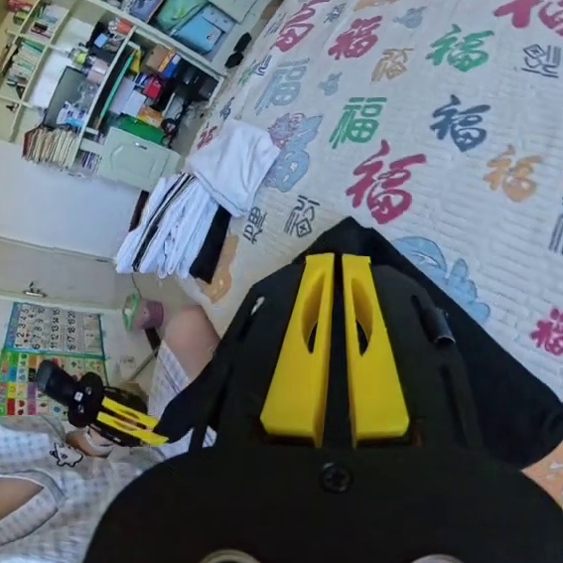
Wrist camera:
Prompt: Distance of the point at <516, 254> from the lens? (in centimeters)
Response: Approximately 22.6 cm

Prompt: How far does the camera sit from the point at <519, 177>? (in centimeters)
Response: Approximately 22.3 cm

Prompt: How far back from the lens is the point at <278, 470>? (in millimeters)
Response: Approximately 49 mm

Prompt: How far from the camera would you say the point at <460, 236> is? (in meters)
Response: Approximately 0.275 m

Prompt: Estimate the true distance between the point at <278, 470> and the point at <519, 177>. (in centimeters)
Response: Approximately 35.4 cm

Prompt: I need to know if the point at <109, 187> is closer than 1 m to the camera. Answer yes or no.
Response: No

